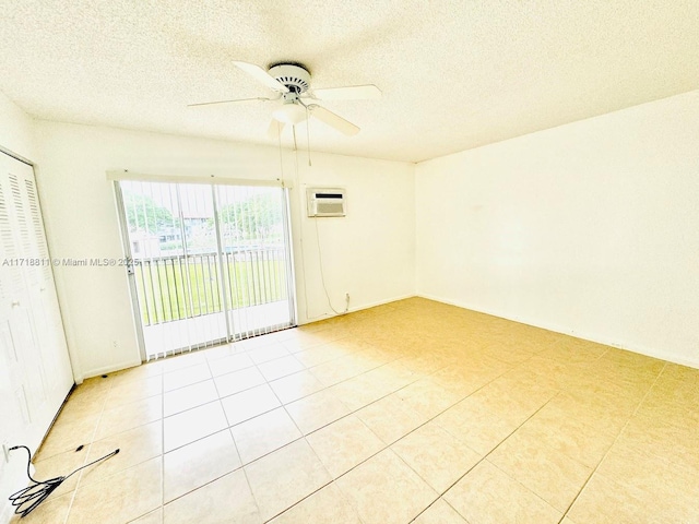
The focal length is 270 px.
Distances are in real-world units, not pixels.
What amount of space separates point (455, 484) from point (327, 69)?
2566 millimetres

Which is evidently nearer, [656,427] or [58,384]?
[656,427]

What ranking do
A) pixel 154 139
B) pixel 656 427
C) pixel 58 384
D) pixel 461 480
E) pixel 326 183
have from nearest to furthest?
pixel 461 480 → pixel 656 427 → pixel 58 384 → pixel 154 139 → pixel 326 183

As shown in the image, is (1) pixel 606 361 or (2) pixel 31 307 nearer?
(2) pixel 31 307

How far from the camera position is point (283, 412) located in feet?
6.77

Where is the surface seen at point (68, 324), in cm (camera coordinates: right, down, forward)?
(-261, 58, 252)

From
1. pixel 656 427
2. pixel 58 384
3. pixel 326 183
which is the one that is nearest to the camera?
pixel 656 427

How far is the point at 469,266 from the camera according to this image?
166 inches

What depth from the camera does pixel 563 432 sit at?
1765mm

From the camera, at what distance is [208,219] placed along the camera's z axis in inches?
122

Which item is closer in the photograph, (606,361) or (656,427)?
(656,427)

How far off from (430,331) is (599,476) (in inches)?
80.5

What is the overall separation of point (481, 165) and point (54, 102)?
4482 millimetres

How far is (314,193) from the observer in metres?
3.78

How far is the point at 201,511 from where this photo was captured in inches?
53.5

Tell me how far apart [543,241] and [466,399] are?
2309mm

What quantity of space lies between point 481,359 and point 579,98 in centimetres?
252

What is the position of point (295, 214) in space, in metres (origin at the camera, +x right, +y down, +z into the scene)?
(-0.73, -0.64, 3.67)

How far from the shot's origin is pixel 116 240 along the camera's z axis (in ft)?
8.87

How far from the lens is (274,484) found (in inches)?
58.7

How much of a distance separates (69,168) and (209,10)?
2273 millimetres

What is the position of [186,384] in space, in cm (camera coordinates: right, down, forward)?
(-150, 113, 249)

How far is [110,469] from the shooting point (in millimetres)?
1625
